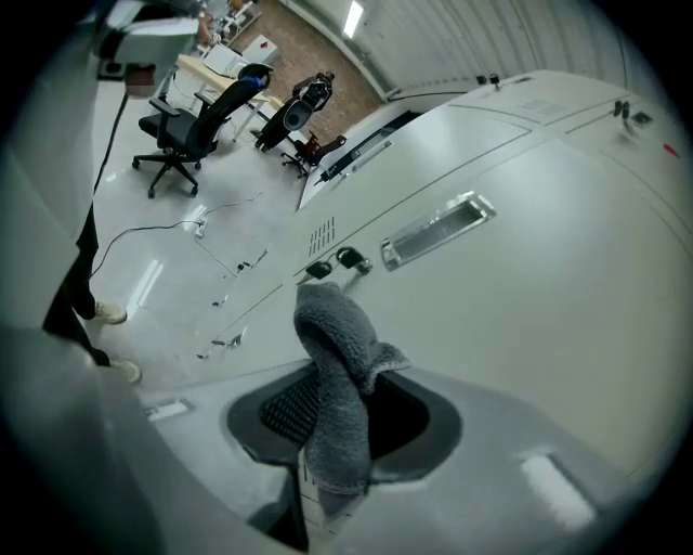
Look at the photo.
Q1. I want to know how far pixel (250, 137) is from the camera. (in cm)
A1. 215.2 cm.

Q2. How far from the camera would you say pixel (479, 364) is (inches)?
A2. 2.8 in.

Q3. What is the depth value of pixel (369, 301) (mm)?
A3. 147 mm.

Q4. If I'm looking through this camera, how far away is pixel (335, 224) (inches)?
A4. 10.5 in.

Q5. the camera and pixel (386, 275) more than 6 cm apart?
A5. Yes.

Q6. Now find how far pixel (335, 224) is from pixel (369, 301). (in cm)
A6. 16.9 cm.

